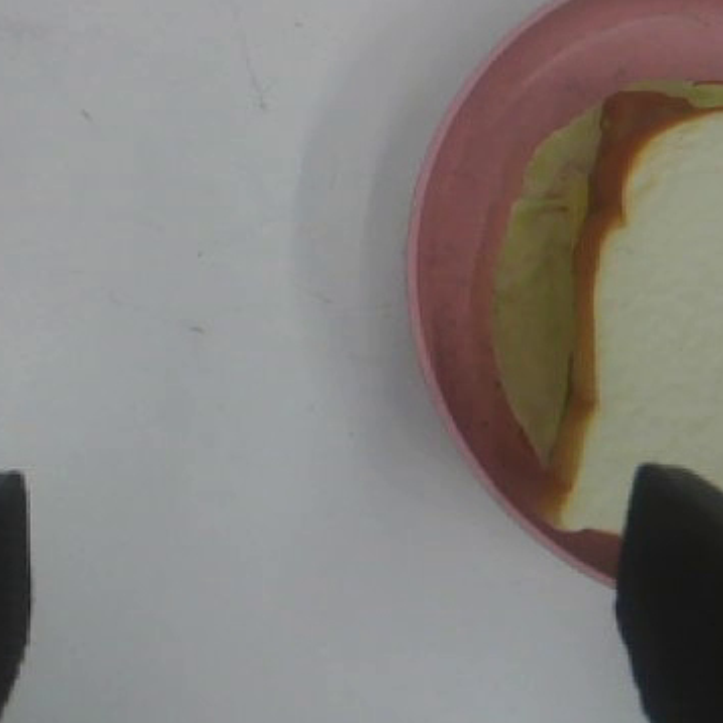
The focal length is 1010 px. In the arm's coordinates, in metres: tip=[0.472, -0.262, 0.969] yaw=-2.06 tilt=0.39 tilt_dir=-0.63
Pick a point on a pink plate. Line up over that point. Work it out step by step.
Pink plate: at (683, 17)
Spot straight below the gripper: (272, 385)
Gap right in the picture ≈ 0.137 m
Gap up in the picture ≈ 0.126 m
Picture right, in the arm's axes = (cos(yaw), sin(yaw)) = (cos(-2.06), sin(-2.06)) = (-0.470, -0.883)
Picture up, in the arm's axes = (-sin(yaw), cos(yaw)) = (0.883, -0.470)
Move = gap right × picture right + gap up × picture up = 0.137 × (-0.470, -0.883) + 0.126 × (0.883, -0.470) = (0.047, -0.180) m
Target = tip + move = (0.472, -0.262) + (0.047, -0.180) = (0.519, -0.442) m
Distance to move = √(0.047² + (-0.180)²) = 0.186 m
Lined up before moving (within 0.02 m)? 0.186 ≥ 0.02, so no
